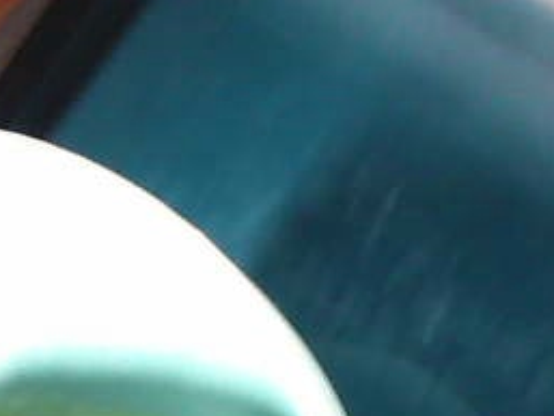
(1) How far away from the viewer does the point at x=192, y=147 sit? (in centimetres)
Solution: 25.9 centimetres
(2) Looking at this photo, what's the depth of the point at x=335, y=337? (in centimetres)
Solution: 23.7 centimetres
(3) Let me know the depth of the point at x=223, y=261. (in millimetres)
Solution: 111 millimetres
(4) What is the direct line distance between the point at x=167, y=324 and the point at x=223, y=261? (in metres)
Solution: 0.036 metres
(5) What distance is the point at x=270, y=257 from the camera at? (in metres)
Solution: 0.246 metres
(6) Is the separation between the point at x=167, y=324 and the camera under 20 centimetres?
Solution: yes
